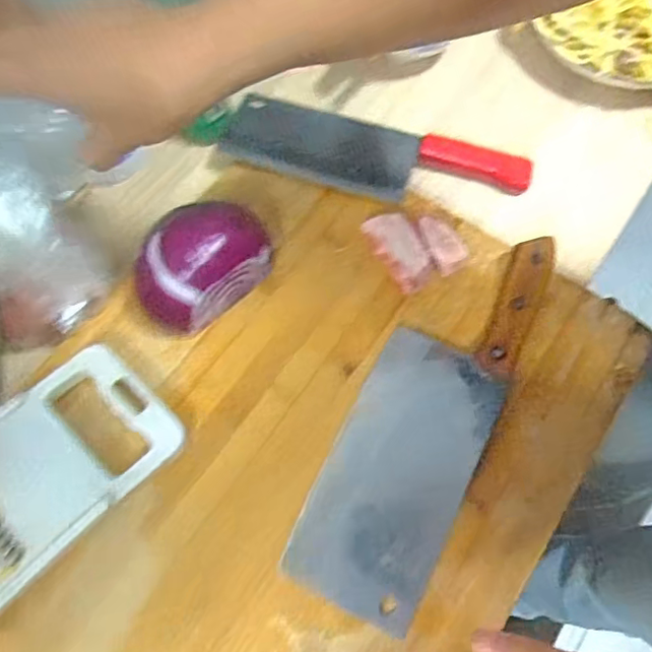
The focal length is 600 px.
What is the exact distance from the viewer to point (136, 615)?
1.232 feet

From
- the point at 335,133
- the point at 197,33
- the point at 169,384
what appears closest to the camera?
the point at 197,33

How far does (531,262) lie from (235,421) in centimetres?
24.6

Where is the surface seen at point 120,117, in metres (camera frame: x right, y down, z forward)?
(-0.094, -0.096, 0.274)

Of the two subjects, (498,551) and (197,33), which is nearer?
(197,33)

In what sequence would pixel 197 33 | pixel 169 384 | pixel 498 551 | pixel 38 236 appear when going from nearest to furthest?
pixel 197 33 < pixel 38 236 < pixel 498 551 < pixel 169 384

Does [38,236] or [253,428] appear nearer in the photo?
[38,236]

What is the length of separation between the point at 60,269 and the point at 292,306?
0.168 metres

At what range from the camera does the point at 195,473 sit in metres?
0.405

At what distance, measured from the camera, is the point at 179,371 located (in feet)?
1.445

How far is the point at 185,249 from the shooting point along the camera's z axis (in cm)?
41.7

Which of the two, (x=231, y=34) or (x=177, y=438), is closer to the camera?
(x=231, y=34)

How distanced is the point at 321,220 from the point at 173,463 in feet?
0.724

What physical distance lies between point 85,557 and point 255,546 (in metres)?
0.109

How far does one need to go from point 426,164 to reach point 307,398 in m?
0.235

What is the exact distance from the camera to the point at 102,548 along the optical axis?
1.272ft

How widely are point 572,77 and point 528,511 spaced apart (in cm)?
38.7

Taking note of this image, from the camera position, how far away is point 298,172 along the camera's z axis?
504 mm

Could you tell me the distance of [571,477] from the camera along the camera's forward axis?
41.1 cm

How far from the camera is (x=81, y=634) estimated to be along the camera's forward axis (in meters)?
0.371

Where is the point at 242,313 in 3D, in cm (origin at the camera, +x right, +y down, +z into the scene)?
(-6.5, -1.0, 46.0)

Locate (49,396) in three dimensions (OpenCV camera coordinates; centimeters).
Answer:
(-19.0, 4.8, 41.0)

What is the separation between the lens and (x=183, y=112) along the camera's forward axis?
27.5cm
